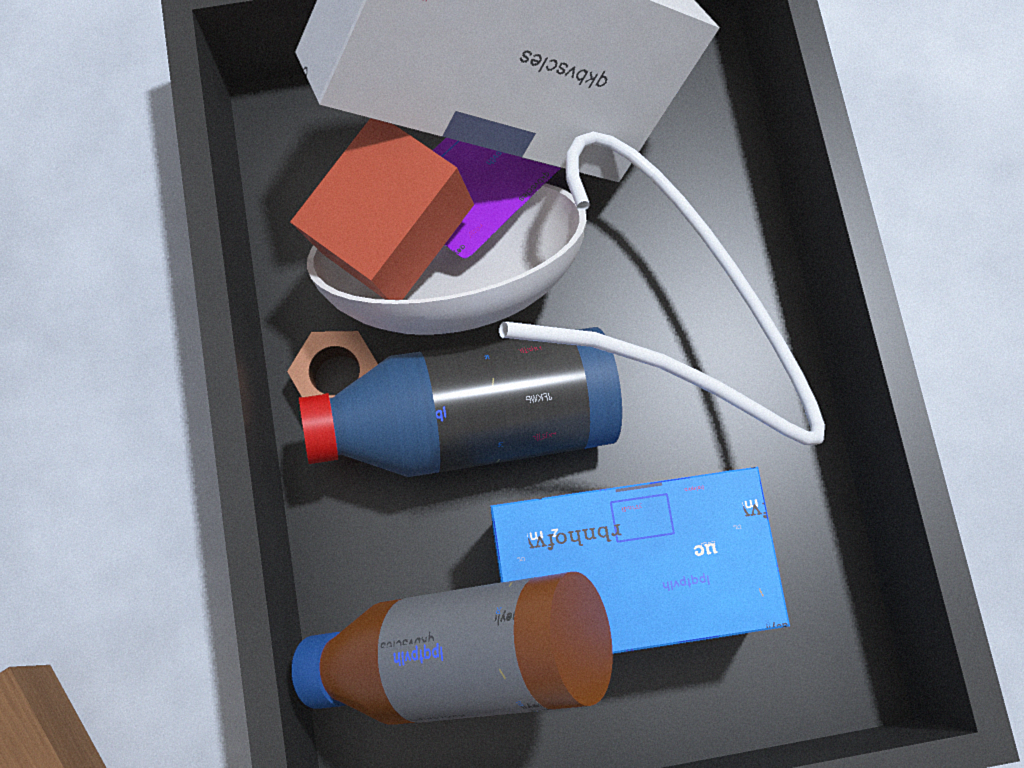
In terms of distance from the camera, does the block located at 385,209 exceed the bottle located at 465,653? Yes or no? yes
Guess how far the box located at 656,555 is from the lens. about 0.457 meters
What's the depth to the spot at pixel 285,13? about 0.529 meters
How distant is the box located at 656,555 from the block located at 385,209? about 0.184 meters
